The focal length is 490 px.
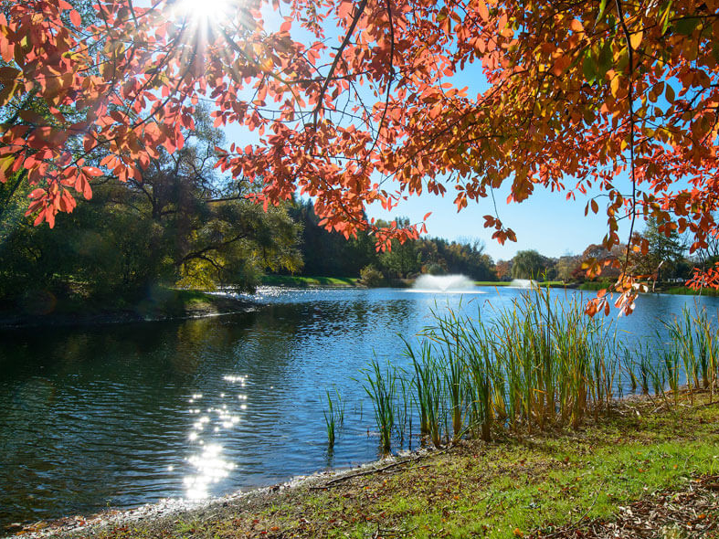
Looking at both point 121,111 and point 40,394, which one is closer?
point 121,111

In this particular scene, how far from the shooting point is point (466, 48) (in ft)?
14.4

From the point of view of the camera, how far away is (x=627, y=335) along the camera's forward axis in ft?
48.0

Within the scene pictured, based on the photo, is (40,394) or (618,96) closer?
(618,96)

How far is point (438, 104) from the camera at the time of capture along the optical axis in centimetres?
401

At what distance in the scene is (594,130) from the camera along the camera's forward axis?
3759 mm

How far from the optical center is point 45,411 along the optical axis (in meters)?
9.81

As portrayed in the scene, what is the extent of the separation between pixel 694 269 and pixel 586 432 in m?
2.47

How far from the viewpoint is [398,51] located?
3.67m

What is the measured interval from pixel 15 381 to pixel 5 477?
21.1 ft

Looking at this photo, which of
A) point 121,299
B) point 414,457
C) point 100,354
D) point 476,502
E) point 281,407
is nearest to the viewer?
point 476,502

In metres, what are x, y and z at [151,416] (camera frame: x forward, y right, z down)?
(9.48, -3.60, 2.61)

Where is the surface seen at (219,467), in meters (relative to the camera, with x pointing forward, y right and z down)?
(6.95, -1.79, 2.64)

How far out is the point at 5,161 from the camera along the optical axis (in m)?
2.55

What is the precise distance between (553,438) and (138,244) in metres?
23.6

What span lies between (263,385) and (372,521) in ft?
25.8

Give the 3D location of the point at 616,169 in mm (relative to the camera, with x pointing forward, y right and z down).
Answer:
(4959, 2828, -1101)

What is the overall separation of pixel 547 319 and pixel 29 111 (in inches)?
231

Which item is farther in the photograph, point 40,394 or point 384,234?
point 40,394

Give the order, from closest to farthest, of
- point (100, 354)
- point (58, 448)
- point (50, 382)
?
point (58, 448) → point (50, 382) → point (100, 354)

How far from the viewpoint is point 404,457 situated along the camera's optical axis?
20.4 feet

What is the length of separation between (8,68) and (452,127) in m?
2.55

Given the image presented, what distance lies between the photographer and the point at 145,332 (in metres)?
20.9
